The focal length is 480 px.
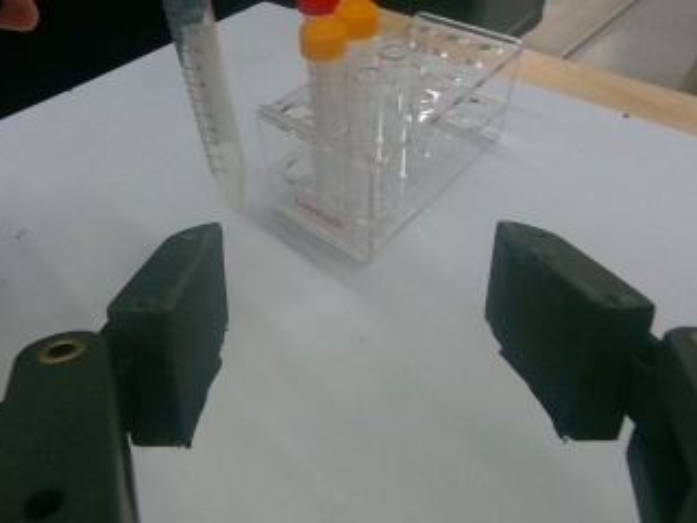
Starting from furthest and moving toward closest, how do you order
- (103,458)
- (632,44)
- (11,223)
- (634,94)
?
(632,44), (634,94), (11,223), (103,458)

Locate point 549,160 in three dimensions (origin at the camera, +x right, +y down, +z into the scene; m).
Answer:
(0.140, -0.071, 0.338)

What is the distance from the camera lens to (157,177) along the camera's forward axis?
0.332 m

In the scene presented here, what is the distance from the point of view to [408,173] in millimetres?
279

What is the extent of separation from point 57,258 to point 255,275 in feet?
0.413

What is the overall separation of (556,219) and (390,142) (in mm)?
128

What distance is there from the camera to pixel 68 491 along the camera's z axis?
4.7cm

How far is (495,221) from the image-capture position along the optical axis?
29.9 centimetres

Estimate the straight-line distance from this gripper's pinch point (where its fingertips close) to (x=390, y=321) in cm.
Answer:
14.1

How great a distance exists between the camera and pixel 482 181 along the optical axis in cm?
32.3

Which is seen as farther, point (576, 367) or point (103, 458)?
point (576, 367)

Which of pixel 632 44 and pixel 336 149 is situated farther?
pixel 632 44

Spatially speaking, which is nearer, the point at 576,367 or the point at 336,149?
the point at 576,367

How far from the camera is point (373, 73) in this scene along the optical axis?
0.212 m

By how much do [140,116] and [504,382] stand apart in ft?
1.125

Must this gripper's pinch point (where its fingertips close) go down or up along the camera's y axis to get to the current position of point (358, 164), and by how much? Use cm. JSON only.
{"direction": "up", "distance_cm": 5.3}

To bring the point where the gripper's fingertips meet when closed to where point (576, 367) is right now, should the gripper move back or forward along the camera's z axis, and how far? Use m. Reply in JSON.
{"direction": "back", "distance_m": 0.034}

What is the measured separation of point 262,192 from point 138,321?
0.848ft

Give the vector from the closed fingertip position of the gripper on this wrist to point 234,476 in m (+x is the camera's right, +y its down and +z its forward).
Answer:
(-0.052, 0.085, 0.086)

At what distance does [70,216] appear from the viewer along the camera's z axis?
1.001 feet

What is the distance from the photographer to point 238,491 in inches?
7.66

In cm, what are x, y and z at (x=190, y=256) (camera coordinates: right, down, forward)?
(-2.9, -0.1, 8.7)

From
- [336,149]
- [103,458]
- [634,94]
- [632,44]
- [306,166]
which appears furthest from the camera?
[632,44]

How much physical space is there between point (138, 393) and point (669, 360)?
78 millimetres

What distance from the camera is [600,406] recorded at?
0.257ft

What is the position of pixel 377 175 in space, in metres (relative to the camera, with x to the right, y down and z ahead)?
(0.014, -0.042, 0.234)

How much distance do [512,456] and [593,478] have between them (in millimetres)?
32
